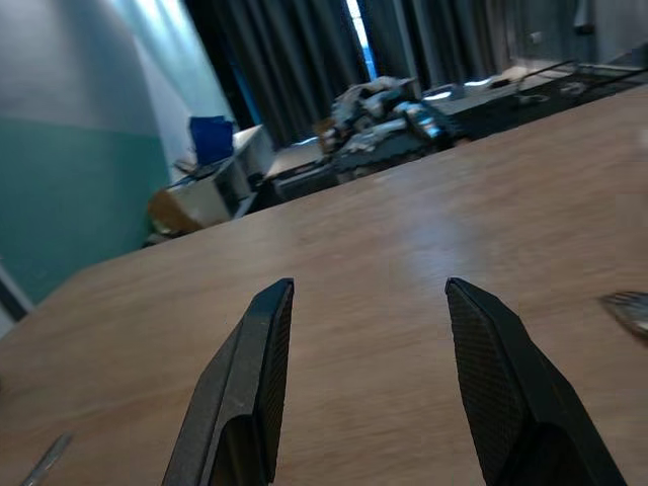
quick q: pixel (223,425) under 3 cm from the cam? Yes or no?

No.

quick q: pixel (286,214) under 100 cm from the cam? Yes or no?

Yes.

quick q: pixel (596,359) under 34 cm from the cam? Yes or no?

Yes.

quick q: pixel (496,273) under 60 cm from the cam? Yes or no?

Yes.

